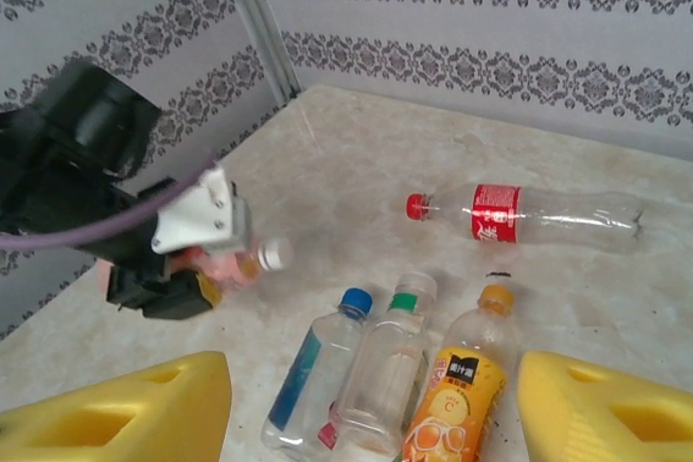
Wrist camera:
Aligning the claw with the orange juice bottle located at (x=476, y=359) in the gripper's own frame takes 8.3 centimeters right and 21.3 centimeters down.
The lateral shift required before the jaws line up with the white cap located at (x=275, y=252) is 8.5 centimeters left.
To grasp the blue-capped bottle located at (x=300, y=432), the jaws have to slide left.
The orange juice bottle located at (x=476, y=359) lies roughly 31.6 centimeters from the fingertips.
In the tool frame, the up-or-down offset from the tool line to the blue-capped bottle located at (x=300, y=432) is 28.2 centimeters down.
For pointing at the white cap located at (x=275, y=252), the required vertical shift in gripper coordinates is down.
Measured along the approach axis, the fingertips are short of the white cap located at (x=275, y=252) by 29.5 centimeters.
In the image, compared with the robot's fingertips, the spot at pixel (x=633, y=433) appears lower.
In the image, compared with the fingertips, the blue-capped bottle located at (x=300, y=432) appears lower.
